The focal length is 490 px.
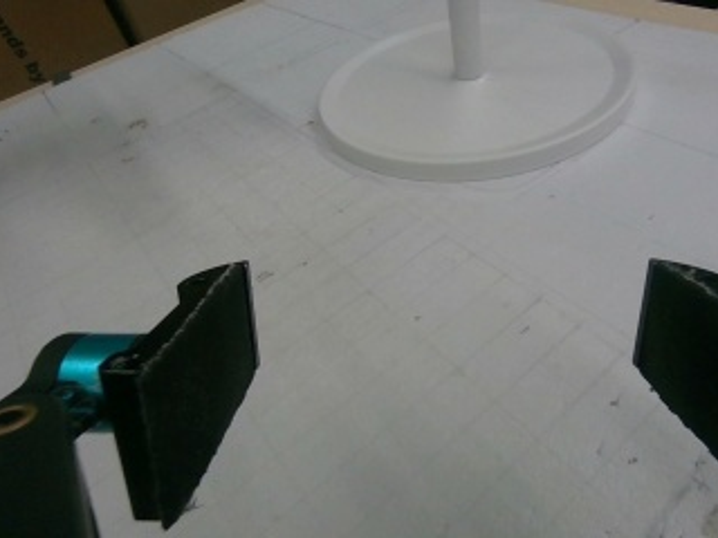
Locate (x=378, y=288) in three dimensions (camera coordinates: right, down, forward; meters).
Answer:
(0.009, 0.009, 0.223)

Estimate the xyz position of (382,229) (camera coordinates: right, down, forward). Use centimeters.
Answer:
(1.3, -2.0, 25.0)

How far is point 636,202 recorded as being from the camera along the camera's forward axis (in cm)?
22.3

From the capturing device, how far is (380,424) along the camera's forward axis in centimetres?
17.7

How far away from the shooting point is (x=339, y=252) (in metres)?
0.24

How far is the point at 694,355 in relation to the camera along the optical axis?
81 millimetres

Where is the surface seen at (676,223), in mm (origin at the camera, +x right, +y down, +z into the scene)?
(143, -21, 209)

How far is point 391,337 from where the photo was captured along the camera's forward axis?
0.20 m

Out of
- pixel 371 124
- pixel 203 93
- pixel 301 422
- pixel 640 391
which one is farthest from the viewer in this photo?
pixel 203 93

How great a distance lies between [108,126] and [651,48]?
0.42m

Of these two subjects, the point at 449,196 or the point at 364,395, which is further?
the point at 449,196

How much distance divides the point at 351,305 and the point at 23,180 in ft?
0.99

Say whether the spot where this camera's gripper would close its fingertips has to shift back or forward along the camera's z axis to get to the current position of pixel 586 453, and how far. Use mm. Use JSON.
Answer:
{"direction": "forward", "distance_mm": 41}

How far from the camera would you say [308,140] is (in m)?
0.33

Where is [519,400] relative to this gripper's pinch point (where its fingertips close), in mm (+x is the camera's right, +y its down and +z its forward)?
(40, 40, 59)

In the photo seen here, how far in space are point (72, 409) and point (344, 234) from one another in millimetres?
191

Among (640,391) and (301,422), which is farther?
(301,422)

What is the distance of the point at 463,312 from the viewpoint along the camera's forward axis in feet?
0.67

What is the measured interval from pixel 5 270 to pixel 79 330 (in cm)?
9.1

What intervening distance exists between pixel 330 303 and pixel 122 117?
0.30 metres

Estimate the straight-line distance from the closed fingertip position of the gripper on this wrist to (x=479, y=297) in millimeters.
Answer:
101

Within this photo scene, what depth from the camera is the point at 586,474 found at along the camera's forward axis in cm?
14.8

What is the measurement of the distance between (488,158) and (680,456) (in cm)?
16.5

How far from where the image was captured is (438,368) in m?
0.19

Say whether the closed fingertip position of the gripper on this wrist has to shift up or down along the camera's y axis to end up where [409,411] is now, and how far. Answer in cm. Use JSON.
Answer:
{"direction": "down", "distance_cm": 4.6}

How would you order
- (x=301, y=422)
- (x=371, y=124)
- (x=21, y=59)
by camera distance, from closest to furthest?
(x=301, y=422), (x=371, y=124), (x=21, y=59)
